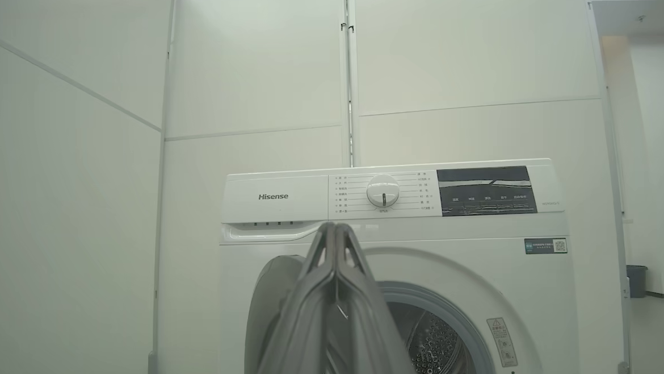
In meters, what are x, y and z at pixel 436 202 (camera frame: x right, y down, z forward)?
(0.162, 0.024, 0.432)

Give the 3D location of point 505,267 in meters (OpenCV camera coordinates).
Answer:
(0.255, 0.118, 0.401)

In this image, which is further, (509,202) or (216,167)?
(216,167)

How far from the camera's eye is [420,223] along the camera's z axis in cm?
42.8

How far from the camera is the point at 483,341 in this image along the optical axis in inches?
15.59

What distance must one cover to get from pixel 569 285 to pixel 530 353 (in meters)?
0.115

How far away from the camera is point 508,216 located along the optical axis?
417 mm

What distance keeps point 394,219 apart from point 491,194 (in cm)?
15.4

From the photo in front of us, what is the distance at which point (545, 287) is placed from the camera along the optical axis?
0.396 meters

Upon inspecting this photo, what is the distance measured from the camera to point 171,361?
99.2 cm

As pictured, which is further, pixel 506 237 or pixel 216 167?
pixel 216 167

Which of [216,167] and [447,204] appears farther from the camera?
[216,167]

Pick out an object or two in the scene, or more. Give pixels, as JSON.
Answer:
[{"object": "wall", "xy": [250, 68]}]

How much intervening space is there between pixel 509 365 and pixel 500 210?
8.85 inches

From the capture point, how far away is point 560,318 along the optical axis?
389mm

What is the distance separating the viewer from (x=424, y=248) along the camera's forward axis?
1.372 feet

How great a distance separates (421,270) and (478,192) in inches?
5.89

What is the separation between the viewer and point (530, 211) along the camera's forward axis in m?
0.416
